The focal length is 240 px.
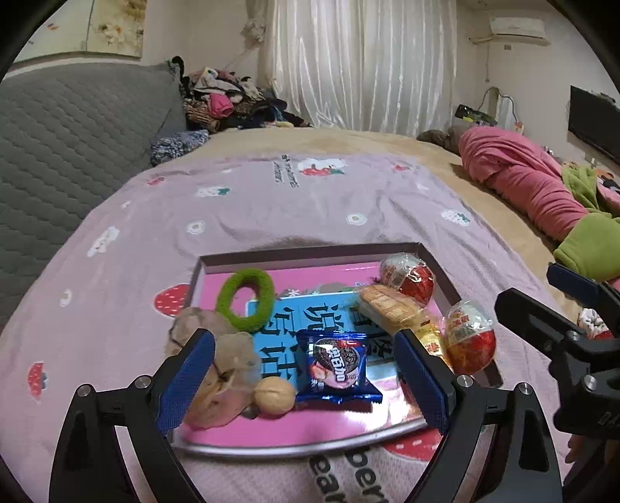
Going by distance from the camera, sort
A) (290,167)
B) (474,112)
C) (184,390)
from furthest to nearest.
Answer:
(474,112) → (290,167) → (184,390)

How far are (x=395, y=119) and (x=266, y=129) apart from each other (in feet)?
5.674

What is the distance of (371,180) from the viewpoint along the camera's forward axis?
0.546 m

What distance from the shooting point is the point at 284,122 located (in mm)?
1544

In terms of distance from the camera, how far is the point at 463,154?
0.697 m

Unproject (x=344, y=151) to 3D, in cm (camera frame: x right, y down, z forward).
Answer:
(14.3, -42.7, 82.0)

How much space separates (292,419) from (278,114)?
1925mm

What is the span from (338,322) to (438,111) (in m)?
3.097

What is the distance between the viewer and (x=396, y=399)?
0.601 ft

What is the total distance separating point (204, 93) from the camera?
1.231m

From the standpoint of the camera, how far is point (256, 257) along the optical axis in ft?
0.979

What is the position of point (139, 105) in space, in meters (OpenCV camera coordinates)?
(-0.750, -0.716, 0.692)

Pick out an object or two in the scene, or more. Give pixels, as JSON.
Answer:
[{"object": "tray", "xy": [310, 443]}]

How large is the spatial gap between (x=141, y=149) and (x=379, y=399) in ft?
3.730

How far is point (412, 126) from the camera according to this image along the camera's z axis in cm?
223.2

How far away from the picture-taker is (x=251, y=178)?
538mm

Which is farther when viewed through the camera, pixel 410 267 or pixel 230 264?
pixel 230 264

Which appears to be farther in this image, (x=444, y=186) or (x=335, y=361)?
(x=444, y=186)
